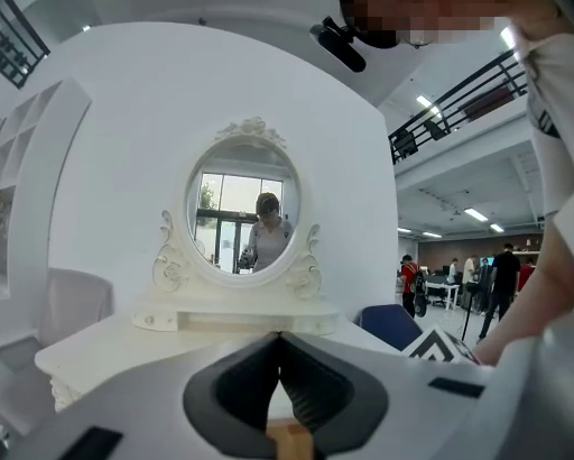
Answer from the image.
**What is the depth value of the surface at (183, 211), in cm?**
55 cm

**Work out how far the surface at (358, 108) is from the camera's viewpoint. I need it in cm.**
89 cm

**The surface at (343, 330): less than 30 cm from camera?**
Nope

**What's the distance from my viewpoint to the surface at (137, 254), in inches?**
20 in

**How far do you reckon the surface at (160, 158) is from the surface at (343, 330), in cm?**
99 cm

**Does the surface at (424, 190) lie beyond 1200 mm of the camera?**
Yep

